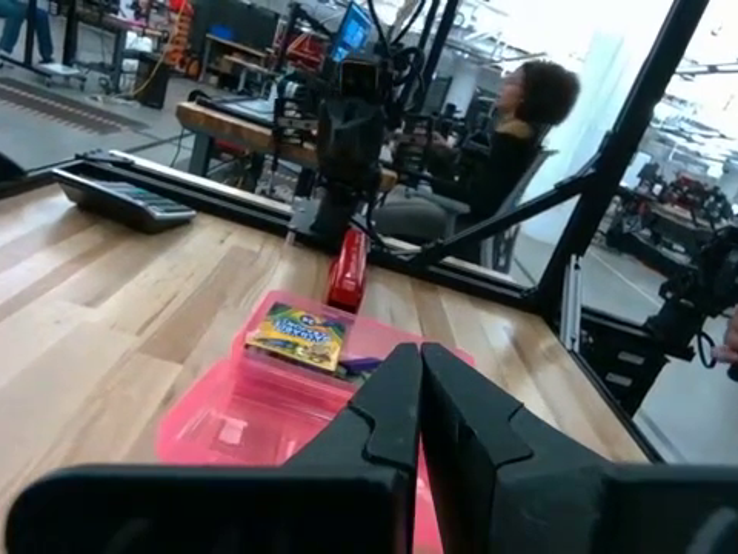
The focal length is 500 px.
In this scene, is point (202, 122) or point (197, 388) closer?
point (197, 388)

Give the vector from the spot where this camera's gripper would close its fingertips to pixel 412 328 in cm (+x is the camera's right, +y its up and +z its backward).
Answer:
(4.1, -4.3, -49.6)

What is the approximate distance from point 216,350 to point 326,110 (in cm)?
38.3

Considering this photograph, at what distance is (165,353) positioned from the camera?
410 millimetres

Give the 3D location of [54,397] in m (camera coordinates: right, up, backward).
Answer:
(-0.206, -0.079, -0.328)

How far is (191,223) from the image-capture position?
0.685 m

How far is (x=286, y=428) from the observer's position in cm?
37.5

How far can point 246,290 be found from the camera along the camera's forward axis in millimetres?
558

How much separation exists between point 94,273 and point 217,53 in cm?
509.1

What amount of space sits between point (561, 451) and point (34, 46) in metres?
6.246

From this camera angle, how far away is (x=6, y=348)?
13.99 inches

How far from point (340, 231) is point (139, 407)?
1.497 feet

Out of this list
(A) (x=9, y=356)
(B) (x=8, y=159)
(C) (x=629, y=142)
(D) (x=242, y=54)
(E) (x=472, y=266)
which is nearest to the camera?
(A) (x=9, y=356)

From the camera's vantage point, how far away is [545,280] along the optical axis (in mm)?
790

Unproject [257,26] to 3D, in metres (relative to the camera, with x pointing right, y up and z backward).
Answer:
(-1.071, 2.406, -4.811)

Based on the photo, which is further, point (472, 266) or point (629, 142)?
point (472, 266)

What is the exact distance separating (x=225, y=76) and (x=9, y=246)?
16.418 feet

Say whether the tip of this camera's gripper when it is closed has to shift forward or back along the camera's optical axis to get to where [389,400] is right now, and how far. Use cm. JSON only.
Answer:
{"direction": "back", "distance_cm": 3.3}

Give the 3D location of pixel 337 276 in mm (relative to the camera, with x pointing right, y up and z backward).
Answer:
(-36, 1, -579)

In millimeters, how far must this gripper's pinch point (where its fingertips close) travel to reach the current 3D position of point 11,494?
267

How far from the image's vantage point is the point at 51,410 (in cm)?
31.8

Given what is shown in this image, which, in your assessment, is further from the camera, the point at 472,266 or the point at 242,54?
the point at 242,54

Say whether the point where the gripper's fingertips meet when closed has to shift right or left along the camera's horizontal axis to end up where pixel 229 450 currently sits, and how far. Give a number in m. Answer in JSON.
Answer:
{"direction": "left", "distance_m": 0.106}

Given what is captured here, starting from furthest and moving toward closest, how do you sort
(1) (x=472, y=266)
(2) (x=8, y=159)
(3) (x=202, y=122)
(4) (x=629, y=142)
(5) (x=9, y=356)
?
(3) (x=202, y=122), (1) (x=472, y=266), (4) (x=629, y=142), (2) (x=8, y=159), (5) (x=9, y=356)

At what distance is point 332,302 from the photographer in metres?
0.558

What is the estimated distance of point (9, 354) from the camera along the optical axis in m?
0.351

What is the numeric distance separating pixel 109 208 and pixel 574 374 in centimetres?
61.4
